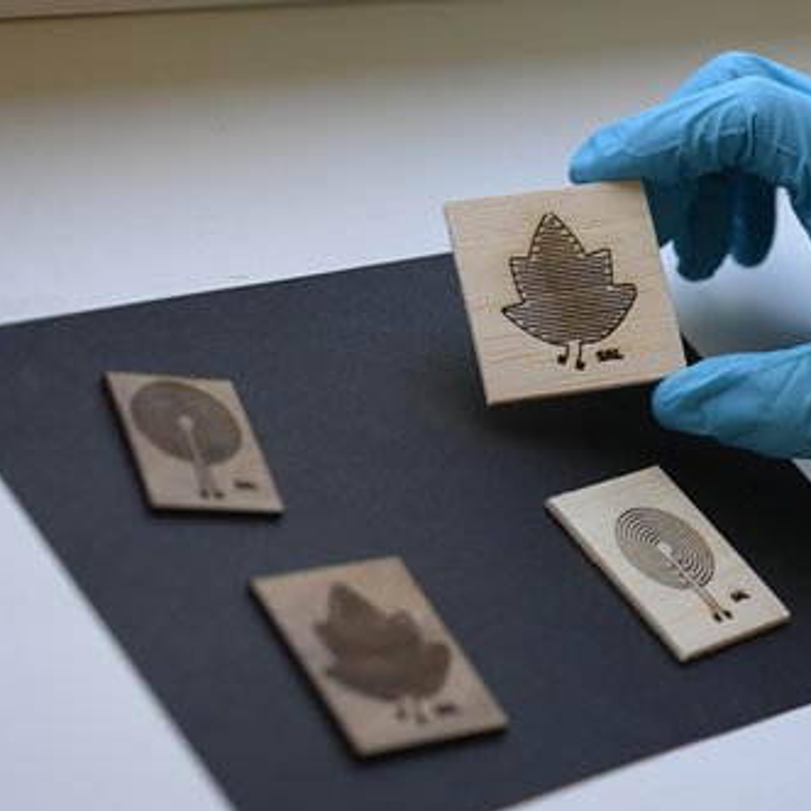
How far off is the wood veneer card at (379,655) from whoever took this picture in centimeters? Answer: 66.5
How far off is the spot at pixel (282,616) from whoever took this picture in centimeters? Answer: 66.6
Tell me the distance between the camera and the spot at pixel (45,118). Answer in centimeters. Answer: 82.2
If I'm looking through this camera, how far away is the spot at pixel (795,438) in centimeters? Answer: 75.5
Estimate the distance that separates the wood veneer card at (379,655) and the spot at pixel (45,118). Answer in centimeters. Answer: 24.7
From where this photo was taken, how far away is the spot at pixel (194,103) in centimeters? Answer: 84.7
